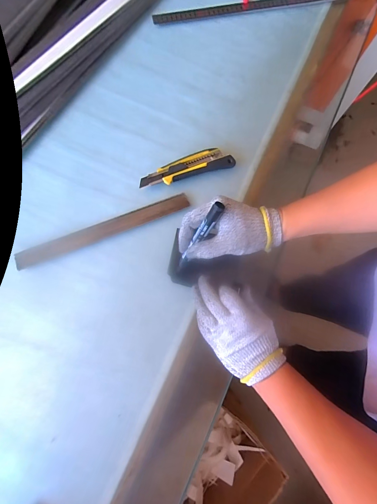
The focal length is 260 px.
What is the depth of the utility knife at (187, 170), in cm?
45.2
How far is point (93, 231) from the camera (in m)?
0.430
